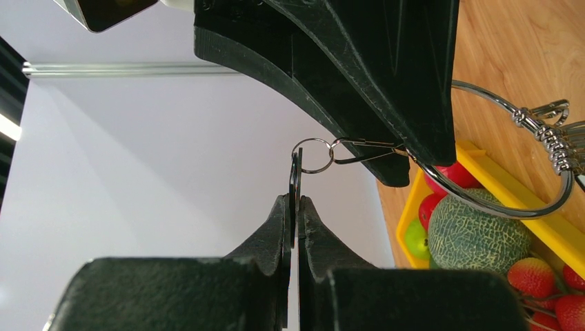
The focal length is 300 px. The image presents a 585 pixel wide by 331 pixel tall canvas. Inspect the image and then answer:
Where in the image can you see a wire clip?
[362, 146]

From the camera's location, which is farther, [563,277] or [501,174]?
[501,174]

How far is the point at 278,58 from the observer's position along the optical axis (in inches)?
5.30

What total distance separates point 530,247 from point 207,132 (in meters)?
0.750

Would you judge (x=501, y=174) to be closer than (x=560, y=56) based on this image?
No

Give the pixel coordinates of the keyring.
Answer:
(510, 214)

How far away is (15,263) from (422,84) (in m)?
0.914

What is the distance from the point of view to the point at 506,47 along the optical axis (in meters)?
0.397

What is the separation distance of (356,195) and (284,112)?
0.325 metres

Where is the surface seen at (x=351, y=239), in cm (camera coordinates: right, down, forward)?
(14.0, 18.6, 77.8)

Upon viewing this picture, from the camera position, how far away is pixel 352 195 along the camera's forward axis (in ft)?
2.701

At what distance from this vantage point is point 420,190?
1.708 feet

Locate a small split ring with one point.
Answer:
(312, 139)

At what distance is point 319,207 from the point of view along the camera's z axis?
2.624 ft

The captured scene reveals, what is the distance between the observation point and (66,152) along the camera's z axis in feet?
2.527

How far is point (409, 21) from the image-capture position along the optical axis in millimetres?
115

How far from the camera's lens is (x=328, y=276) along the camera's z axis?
1.42 inches

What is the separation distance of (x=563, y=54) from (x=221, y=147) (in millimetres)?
717

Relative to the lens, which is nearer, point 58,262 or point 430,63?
point 430,63

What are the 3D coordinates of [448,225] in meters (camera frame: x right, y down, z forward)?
(0.183, 0.070, 0.360)
